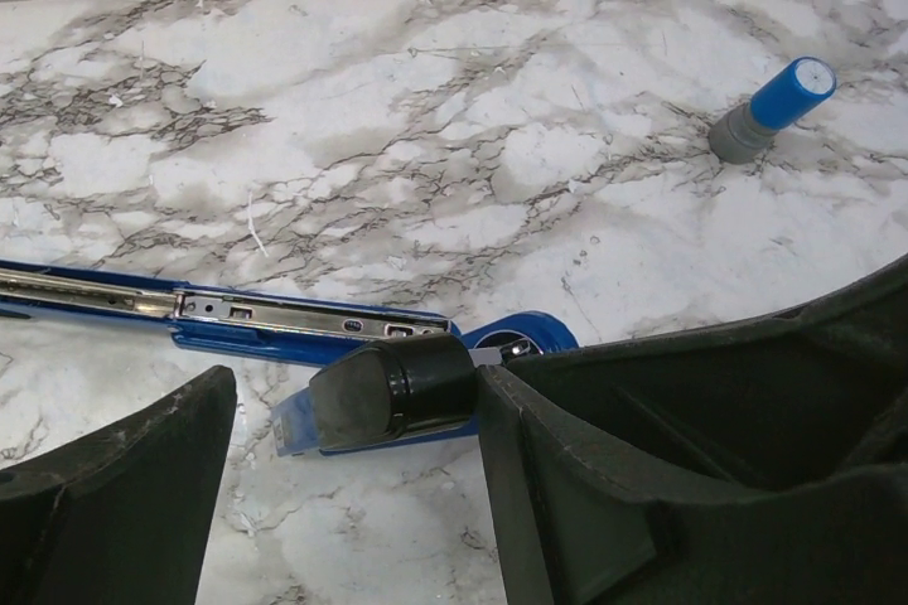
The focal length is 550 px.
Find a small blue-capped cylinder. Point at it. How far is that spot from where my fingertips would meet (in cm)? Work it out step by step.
Where the fingertips would meet: at (356, 378), depth: about 14.9 cm
Small blue-capped cylinder: at (803, 85), depth: about 29.2 cm
Forward = object depth - fingertip depth = 29.2 - 14.9 = 14.3 cm
Right of the fingertips: about 23.5 cm
Down from the fingertips: about -14.0 cm
Distance = sqrt(forward^2 + right^2 + down^2) = sqrt(14.3^2 + 23.5^2 + (-14.0)^2) = 30.9 cm
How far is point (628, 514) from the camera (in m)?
0.060
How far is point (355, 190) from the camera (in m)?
0.321
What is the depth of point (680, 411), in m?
0.137
